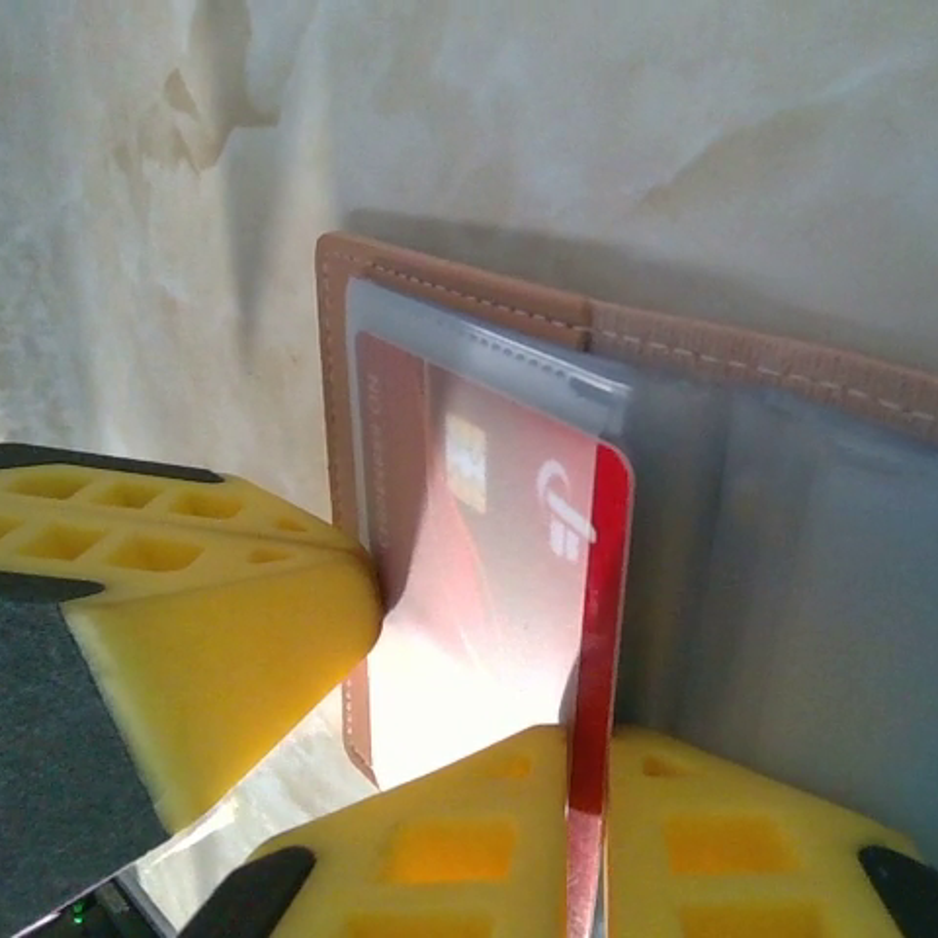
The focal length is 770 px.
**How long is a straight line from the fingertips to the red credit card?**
3.5 centimetres.

